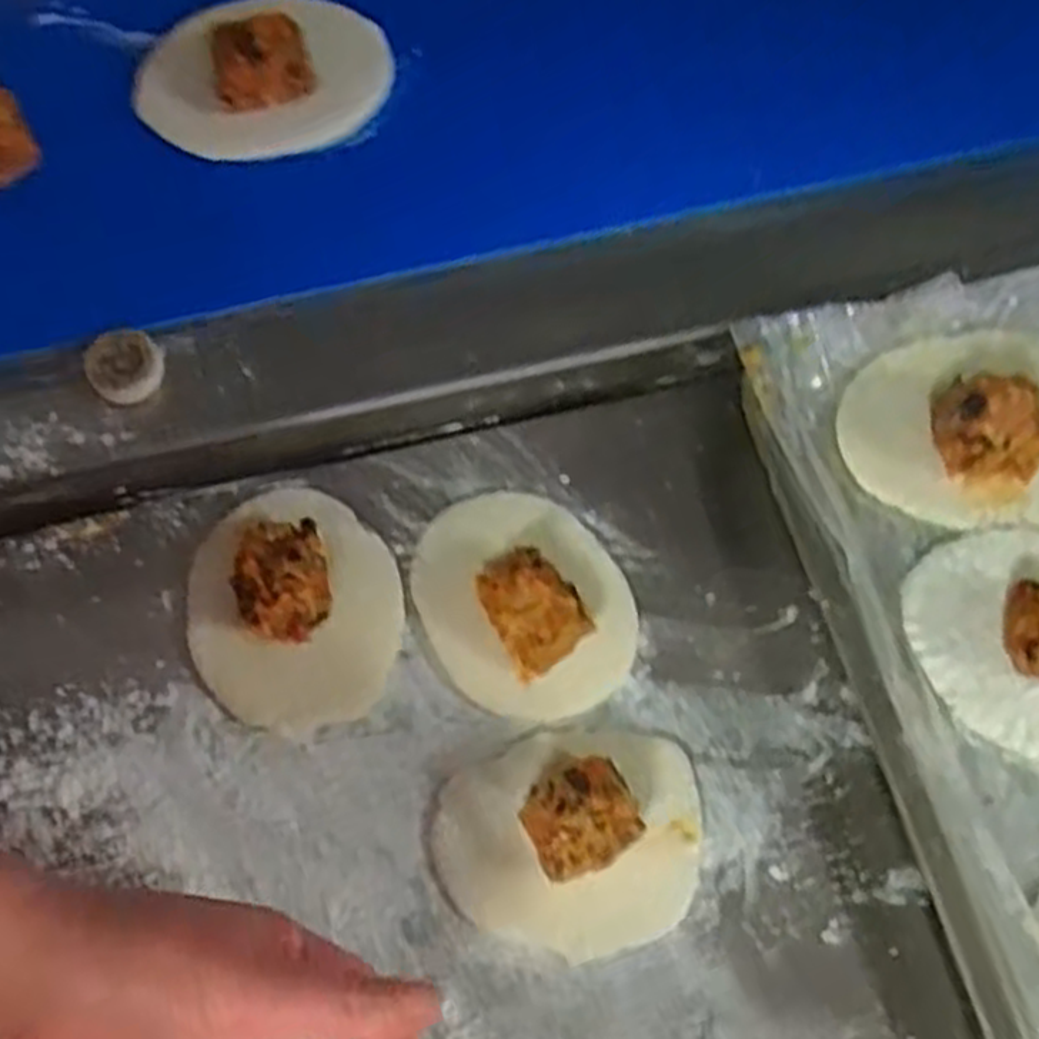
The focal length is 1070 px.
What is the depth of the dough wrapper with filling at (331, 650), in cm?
43.9
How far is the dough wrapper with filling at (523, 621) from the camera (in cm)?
43.9
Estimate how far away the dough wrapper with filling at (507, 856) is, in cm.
40.6
